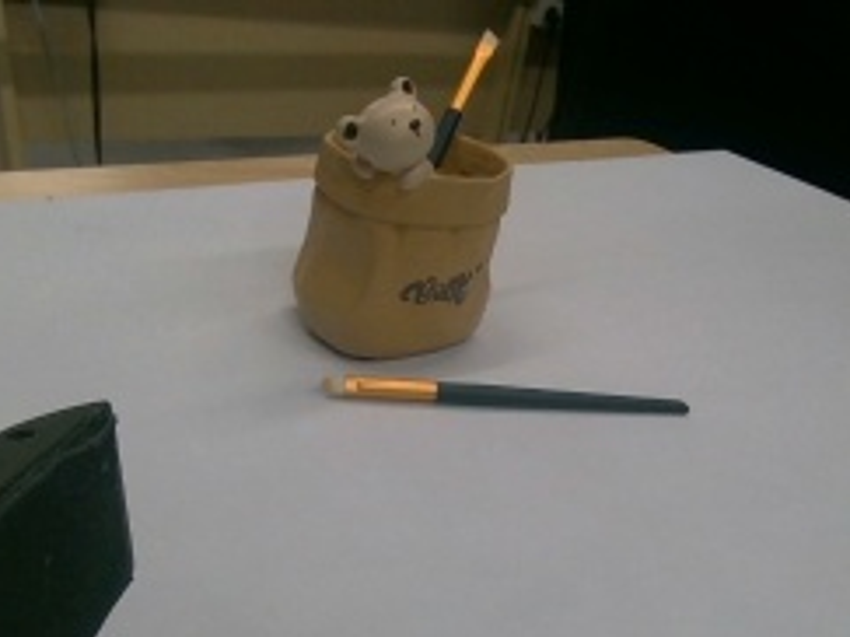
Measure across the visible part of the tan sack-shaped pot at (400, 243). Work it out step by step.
Real size ≈ 7.3 cm
Edge pixels: (310, 226), (488, 263)
Apparent size = √((488 - 310)² + (263 - 226)²) = 182 px
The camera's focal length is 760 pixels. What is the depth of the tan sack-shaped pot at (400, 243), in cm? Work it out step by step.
Depth = focal length · real size / apparent size = 760 · 7.3 / 182 = 30.5 cm
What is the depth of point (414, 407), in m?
0.292
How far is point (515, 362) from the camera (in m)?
0.333
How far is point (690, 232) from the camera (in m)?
0.507
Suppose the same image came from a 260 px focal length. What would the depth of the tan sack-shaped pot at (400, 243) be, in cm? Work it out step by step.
Depth = focal length · real size / apparent size = 260 · 7.3 / 182 = 10.4 cm
